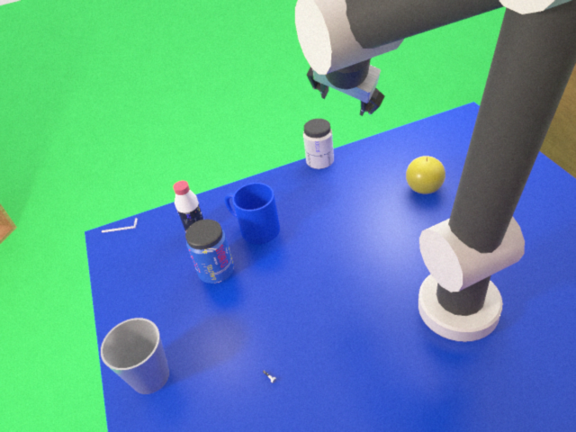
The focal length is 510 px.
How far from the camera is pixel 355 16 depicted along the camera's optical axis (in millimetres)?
609

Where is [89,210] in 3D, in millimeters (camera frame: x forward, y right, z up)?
(2313, -904, 27)

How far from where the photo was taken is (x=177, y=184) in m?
1.01

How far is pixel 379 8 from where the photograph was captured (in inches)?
22.69

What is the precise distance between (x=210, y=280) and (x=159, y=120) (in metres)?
2.02

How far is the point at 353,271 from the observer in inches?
37.97

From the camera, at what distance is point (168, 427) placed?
787 mm

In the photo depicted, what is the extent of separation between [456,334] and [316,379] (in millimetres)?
238

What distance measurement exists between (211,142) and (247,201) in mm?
1590

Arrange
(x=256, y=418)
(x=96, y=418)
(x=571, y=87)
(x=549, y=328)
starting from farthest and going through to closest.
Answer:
(x=571, y=87) > (x=96, y=418) > (x=549, y=328) > (x=256, y=418)

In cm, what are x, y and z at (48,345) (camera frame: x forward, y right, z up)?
(180.4, -85.2, -45.9)

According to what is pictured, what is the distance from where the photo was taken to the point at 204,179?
2374mm

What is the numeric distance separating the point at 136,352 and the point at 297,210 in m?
0.44

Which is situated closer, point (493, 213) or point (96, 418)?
point (493, 213)

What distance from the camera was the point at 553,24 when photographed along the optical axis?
0.45 metres

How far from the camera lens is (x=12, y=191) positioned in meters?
2.49

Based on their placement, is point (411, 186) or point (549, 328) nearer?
point (549, 328)
